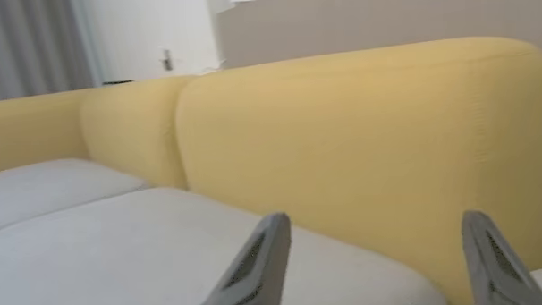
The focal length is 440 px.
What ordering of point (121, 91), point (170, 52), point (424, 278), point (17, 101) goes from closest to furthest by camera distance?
point (424, 278), point (121, 91), point (170, 52), point (17, 101)

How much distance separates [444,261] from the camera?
641 millimetres

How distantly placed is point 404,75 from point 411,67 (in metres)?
0.017

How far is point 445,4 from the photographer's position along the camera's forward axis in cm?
90.0

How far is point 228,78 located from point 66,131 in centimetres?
150.2

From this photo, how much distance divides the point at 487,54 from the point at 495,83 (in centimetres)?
5.4

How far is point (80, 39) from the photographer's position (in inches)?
130.89

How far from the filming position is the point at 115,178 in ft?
5.595

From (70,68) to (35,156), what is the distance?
1.087 metres

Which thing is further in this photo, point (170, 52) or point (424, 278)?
point (170, 52)

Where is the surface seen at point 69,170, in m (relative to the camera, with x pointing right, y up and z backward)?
(-0.786, -0.079, -1.956)

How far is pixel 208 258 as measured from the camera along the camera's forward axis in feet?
2.523

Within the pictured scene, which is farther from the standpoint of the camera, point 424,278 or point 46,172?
point 46,172

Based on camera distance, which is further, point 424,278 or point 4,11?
point 4,11

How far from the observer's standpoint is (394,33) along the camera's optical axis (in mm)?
1040

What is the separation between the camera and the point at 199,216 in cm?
102.5

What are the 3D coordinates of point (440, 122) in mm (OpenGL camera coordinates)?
(245, 45, -610)

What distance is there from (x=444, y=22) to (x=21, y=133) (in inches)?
83.93

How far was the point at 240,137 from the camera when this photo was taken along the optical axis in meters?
1.137

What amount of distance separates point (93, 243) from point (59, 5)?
275.1 centimetres

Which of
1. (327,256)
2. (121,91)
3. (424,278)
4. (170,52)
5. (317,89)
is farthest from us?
(170,52)

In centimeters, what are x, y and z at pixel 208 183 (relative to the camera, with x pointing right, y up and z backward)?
(-17.4, -9.4, -135.5)

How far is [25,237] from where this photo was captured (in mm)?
1102
